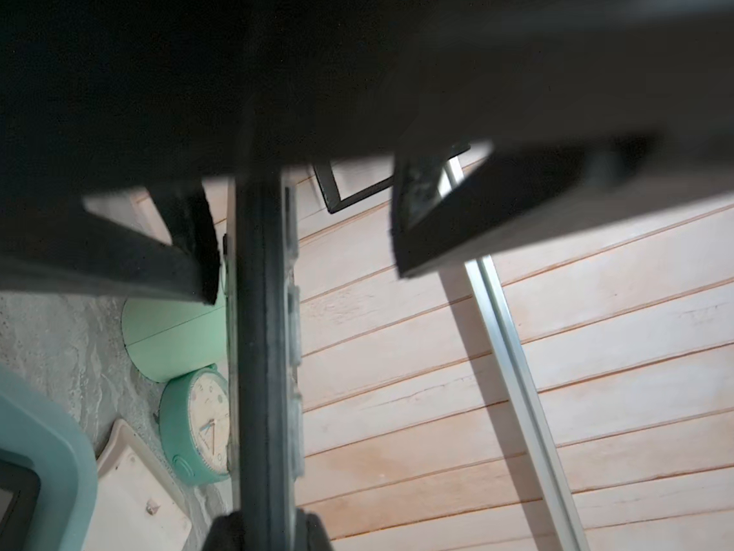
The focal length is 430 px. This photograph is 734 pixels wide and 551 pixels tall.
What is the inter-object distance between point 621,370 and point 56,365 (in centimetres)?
62.8

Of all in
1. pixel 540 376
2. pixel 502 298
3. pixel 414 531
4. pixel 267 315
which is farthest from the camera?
pixel 414 531

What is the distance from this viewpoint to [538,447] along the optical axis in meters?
0.578

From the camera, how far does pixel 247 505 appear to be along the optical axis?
7.6cm

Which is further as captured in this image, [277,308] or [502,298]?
[502,298]

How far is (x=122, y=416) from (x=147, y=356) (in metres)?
0.065

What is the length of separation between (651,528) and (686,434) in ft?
0.401

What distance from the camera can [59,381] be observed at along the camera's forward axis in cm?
33.3

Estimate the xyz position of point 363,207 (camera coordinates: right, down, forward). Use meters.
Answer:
(-0.012, -0.083, 0.585)

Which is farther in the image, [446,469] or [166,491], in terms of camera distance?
[446,469]

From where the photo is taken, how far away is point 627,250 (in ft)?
1.891

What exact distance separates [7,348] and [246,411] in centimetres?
34.4

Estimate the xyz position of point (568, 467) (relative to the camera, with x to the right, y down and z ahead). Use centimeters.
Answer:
(24.6, 23.1, 62.0)

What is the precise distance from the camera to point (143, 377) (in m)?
0.441

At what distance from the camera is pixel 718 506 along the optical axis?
2.019 ft

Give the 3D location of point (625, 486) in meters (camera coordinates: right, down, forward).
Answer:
(0.309, 0.247, 0.619)

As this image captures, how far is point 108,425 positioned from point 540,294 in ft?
1.683

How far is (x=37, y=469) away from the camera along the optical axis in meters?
0.180

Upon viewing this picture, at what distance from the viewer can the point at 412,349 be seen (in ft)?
2.009

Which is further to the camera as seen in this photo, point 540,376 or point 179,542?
point 540,376

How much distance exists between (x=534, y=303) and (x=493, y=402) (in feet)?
0.435

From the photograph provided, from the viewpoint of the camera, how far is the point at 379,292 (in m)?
0.603

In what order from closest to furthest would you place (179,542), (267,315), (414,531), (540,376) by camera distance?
(267,315)
(179,542)
(540,376)
(414,531)
